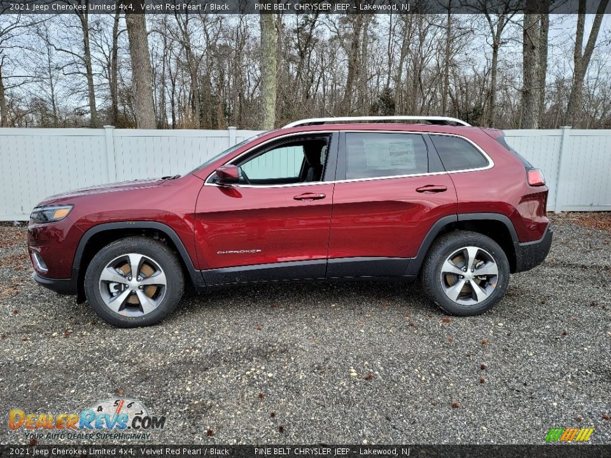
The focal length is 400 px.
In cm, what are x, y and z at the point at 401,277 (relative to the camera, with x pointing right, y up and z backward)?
(88, -44, -371)

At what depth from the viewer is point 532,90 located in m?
10.9

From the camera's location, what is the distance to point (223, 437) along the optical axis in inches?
86.5

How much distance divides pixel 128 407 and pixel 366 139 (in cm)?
284

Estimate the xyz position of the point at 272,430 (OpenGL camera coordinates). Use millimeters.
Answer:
(-183, -1127, -2256)

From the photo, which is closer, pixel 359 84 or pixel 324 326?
pixel 324 326

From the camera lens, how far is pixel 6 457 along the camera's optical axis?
2.03 m

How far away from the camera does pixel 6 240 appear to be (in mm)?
7086

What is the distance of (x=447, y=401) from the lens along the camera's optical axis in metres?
2.52

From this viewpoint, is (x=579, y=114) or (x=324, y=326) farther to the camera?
(x=579, y=114)

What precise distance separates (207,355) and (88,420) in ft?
2.98

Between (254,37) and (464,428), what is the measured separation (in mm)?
26554

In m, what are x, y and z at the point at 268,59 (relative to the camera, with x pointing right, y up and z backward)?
(-0.84, 3.83, -9.11)

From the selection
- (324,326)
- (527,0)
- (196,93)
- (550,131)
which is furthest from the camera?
(196,93)

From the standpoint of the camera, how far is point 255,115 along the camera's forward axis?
22.4 meters

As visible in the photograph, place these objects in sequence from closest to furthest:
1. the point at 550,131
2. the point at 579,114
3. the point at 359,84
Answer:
the point at 550,131 < the point at 579,114 < the point at 359,84

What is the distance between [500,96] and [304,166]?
3248cm

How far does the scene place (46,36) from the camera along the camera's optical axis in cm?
2080

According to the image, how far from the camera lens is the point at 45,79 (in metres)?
21.9

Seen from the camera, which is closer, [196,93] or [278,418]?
[278,418]

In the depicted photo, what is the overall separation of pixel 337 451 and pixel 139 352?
5.79ft

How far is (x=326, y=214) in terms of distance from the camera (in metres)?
3.52

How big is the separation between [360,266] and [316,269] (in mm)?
400
